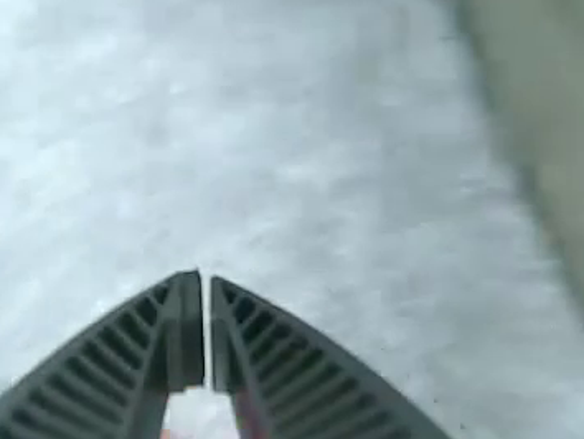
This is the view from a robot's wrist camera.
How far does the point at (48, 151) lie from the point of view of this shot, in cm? Around 23.7 cm.
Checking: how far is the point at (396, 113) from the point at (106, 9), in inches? The distance is about 3.8 in.
